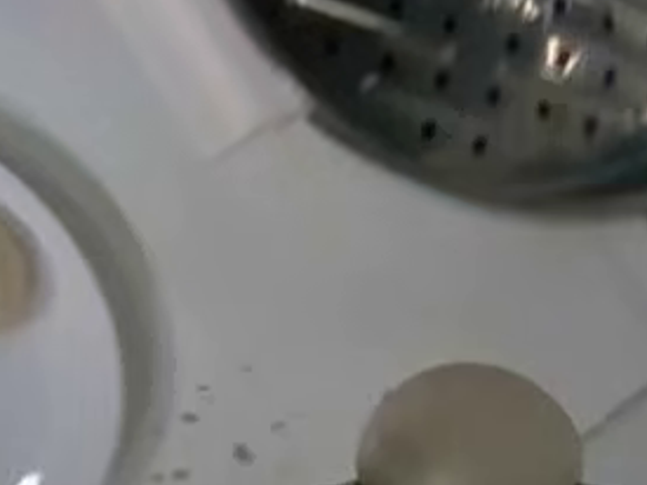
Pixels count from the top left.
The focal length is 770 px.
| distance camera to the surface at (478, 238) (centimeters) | 51 |
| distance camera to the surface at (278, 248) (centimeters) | 50 |
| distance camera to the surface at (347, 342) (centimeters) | 51 |
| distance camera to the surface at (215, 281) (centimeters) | 50 |
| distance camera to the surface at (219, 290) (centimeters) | 50 |
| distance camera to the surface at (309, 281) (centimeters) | 51 |
